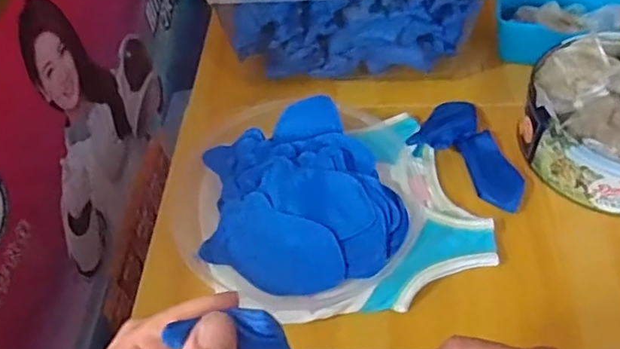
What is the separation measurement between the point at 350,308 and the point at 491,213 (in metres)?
0.172

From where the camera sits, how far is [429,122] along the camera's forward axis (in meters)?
0.625

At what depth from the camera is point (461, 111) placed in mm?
634

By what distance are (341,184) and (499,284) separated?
172mm

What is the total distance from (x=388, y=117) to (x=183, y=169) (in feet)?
0.761

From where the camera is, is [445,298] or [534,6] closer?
[445,298]

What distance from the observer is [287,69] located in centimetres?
66.8

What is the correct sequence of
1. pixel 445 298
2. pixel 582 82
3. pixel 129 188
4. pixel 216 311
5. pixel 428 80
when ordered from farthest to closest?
pixel 129 188 > pixel 428 80 > pixel 582 82 > pixel 445 298 > pixel 216 311

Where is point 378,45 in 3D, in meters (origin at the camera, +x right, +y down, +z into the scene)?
(0.077, -0.145, 0.654)

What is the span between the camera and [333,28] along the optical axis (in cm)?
62.8

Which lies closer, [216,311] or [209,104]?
[216,311]

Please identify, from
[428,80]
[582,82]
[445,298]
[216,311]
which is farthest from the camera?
[428,80]

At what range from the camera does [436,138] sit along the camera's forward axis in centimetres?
60.1

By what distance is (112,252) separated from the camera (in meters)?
0.850

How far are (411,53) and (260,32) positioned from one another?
0.170m

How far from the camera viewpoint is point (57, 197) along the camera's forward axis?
2.316ft

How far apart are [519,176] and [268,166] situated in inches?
9.95

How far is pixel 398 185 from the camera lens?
588 mm

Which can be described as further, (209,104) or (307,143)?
(209,104)

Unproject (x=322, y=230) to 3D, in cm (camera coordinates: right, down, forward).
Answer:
(1.2, 5.2, 55.2)

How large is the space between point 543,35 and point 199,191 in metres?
0.411

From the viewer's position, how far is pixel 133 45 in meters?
0.912

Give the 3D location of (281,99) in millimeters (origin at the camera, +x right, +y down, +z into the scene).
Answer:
(-33, -89, 695)
